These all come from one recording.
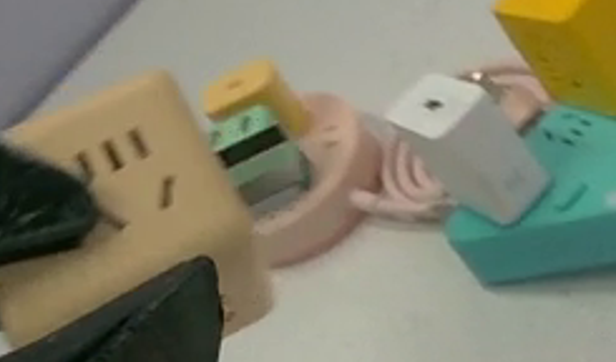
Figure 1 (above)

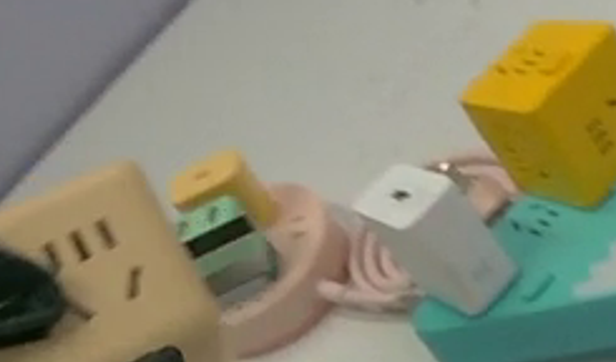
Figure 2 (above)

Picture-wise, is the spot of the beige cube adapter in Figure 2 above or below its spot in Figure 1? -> Below.
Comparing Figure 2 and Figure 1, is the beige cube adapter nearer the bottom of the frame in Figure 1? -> No.
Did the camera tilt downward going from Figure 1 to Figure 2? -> No.
